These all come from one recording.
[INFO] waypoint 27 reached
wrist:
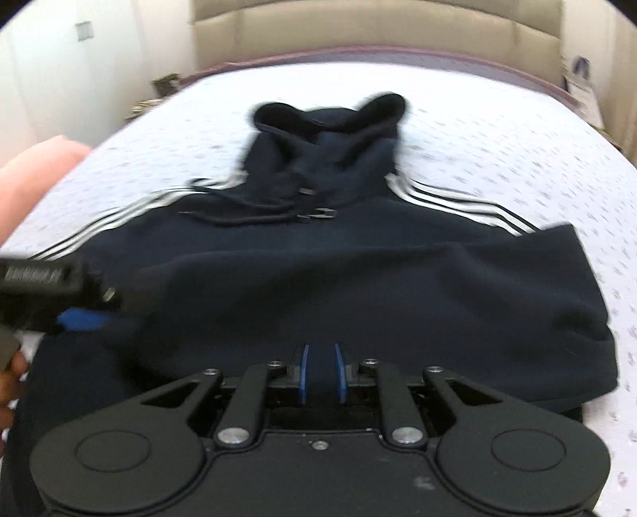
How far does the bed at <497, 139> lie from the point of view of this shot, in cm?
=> 46.9 centimeters
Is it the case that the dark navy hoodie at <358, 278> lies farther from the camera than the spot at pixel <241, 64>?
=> No
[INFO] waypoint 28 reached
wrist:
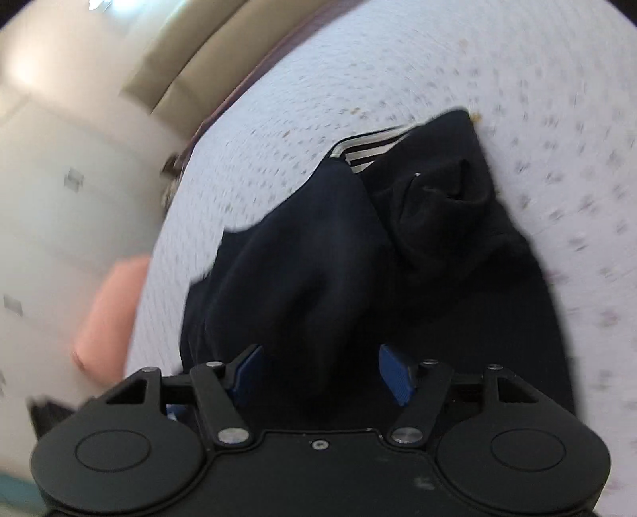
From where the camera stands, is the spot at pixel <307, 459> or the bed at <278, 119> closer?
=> The spot at pixel <307, 459>
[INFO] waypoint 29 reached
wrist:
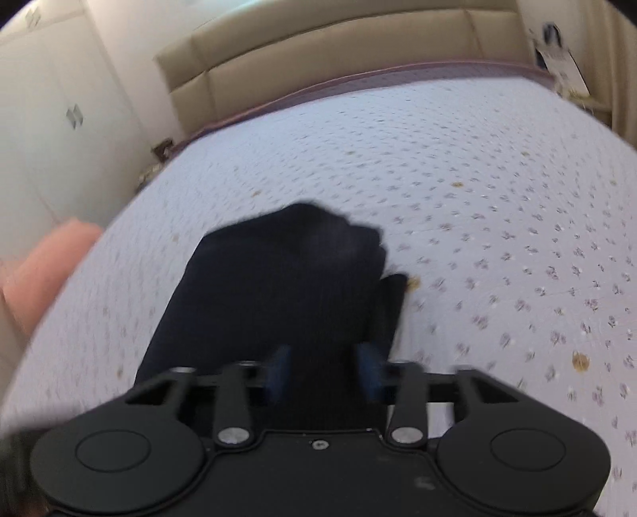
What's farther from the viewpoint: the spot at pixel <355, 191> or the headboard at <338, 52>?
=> The headboard at <338, 52>
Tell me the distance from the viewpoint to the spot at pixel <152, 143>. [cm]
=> 166.8 centimeters
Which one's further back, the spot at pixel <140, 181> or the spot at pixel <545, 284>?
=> The spot at pixel <140, 181>
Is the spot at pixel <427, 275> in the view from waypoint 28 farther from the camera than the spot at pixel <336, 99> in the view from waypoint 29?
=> No
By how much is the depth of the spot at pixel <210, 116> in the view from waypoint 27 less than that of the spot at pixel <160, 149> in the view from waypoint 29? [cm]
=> 100.8 centimeters
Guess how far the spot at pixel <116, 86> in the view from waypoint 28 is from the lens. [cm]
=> 116.4 centimeters
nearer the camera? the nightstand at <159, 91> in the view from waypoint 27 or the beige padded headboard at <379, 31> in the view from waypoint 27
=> The beige padded headboard
